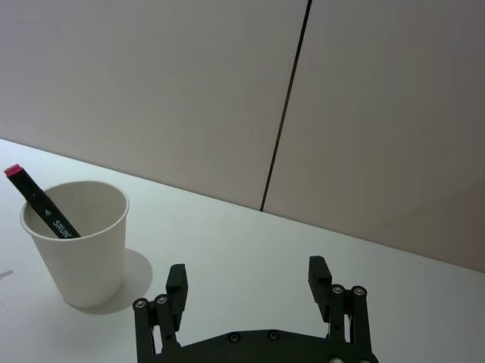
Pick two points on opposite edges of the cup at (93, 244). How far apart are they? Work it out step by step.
Physical size ≈ 13.0 cm
Edges: (59, 184), (119, 290)
Size in pixels = √((119 − 59)² + (290 − 184)²) = 122 px
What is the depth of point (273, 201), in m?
0.479
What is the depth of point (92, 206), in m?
0.312
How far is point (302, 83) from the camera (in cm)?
37.6
